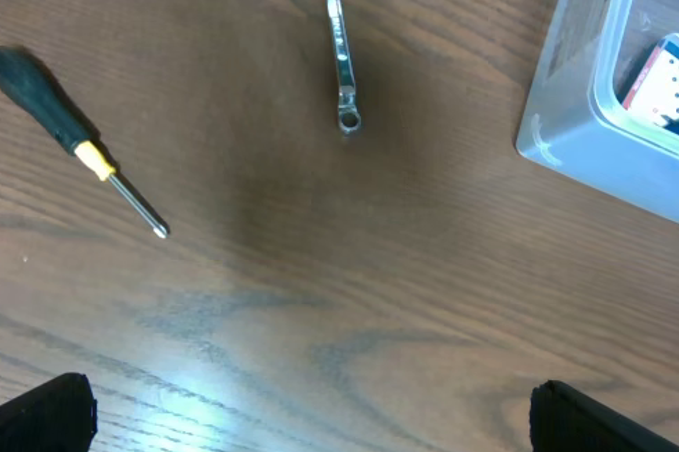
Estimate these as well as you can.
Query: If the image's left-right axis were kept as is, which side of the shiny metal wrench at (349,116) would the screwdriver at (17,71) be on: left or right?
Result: left
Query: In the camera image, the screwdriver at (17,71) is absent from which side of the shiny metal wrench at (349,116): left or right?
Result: right
